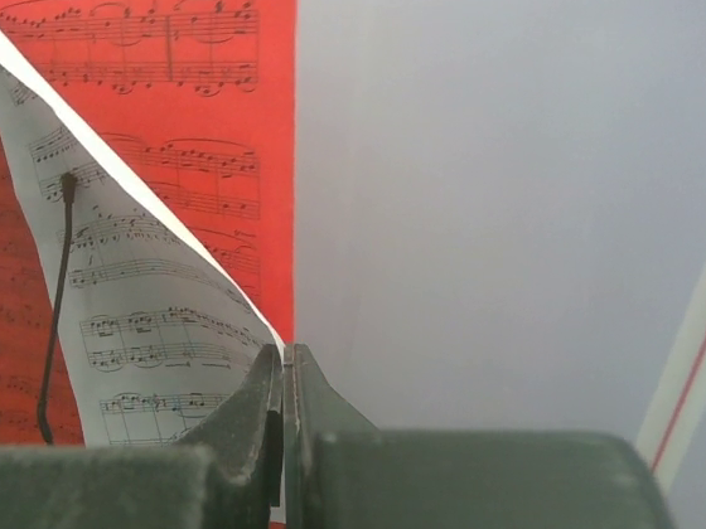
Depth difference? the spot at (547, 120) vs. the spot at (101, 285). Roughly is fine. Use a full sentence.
The additional distance from the camera to the spot at (547, 120), beyond the spot at (101, 285), is 303 mm.
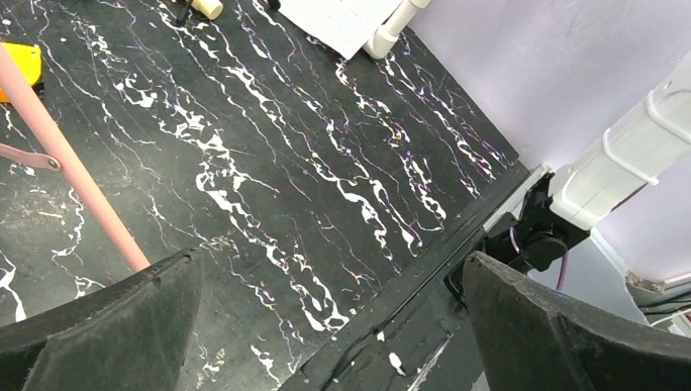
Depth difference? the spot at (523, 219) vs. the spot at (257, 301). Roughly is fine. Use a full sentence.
The additional distance from the camera to the spot at (523, 219), beyond the spot at (257, 301), is 94 mm.
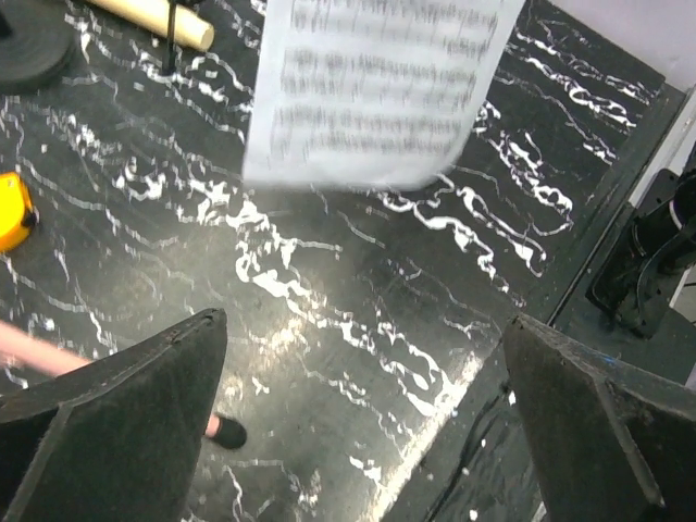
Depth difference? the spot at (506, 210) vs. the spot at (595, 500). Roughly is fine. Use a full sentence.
The additional distance from the camera to the spot at (506, 210), beyond the spot at (595, 500), is 370 mm.
